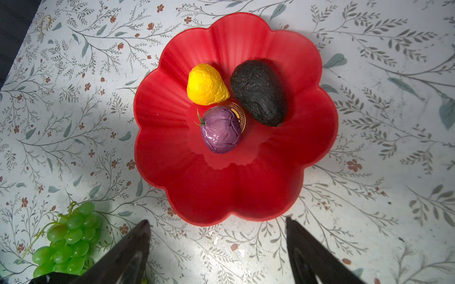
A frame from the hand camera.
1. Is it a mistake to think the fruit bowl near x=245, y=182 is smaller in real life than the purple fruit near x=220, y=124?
Yes.
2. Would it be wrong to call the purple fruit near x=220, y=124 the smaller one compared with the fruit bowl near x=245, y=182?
No.
